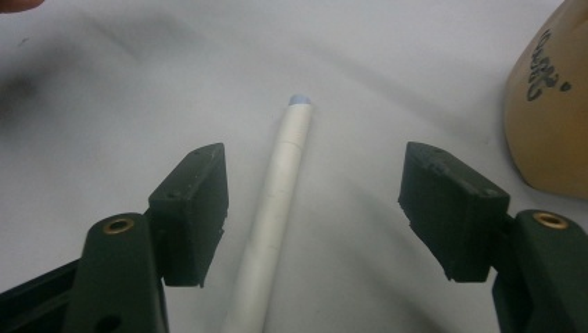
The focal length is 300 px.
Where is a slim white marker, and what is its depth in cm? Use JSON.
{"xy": [246, 315], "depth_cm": 9.3}
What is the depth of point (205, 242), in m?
0.079
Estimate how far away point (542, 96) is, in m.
0.103
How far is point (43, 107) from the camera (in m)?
0.161
